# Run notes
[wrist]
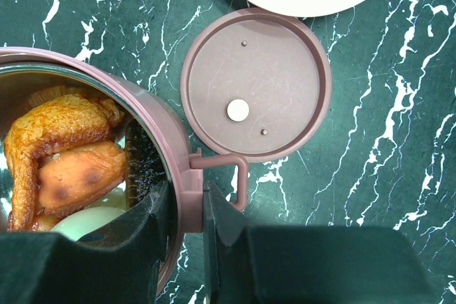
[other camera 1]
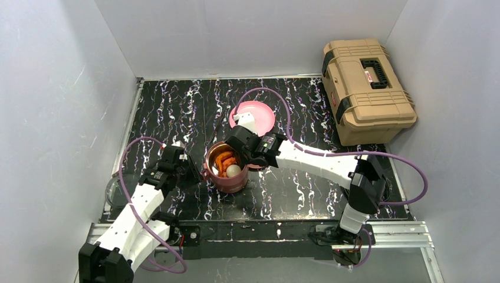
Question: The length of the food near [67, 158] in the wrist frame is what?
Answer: 59mm.

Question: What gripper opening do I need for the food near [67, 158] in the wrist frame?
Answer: 35mm.

